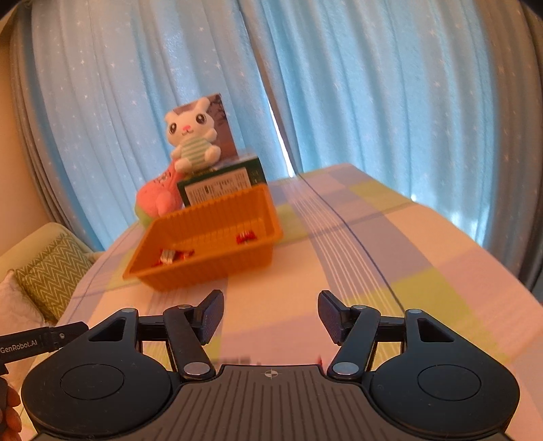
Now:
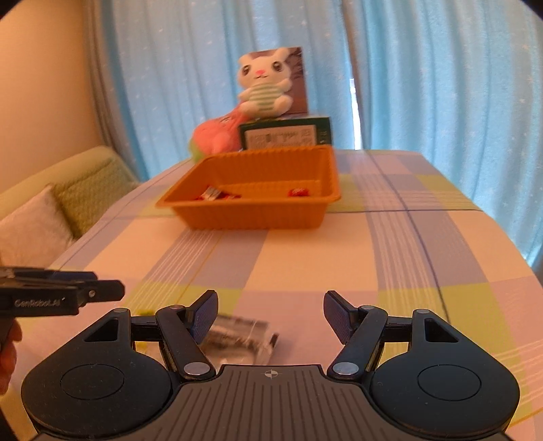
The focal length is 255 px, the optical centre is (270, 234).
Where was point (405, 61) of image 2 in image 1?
[319, 80]
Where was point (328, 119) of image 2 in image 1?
[257, 159]
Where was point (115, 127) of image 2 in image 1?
[60, 201]
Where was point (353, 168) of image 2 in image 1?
[290, 197]
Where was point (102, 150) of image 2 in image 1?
[52, 227]
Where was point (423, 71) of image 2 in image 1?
[336, 86]
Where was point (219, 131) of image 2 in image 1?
[159, 191]
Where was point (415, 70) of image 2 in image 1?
[330, 86]
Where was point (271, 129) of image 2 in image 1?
[207, 181]
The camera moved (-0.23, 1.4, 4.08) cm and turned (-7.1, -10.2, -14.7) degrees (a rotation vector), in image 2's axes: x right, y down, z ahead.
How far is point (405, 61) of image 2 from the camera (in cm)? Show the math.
Match in image 1: (319, 80)
Lens distortion: too large to triangulate
Depth ≈ 56.0 cm
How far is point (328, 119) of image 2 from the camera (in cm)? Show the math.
Match in image 1: (257, 159)
Lens distortion: too large to triangulate
Depth ≈ 47.9 cm
